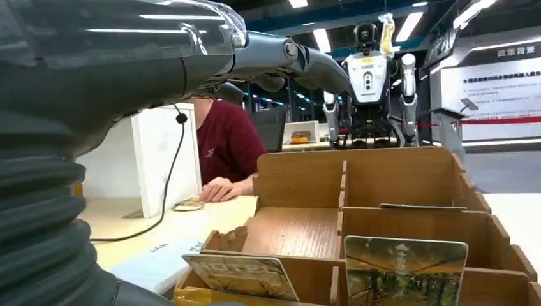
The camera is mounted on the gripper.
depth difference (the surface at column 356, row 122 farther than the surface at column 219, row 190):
126.8cm
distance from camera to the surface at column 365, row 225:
21.9cm
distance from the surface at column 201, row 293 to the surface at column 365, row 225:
13.2cm
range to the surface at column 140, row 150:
55.4cm
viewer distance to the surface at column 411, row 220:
20.6cm
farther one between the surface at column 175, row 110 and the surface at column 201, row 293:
The surface at column 175, row 110
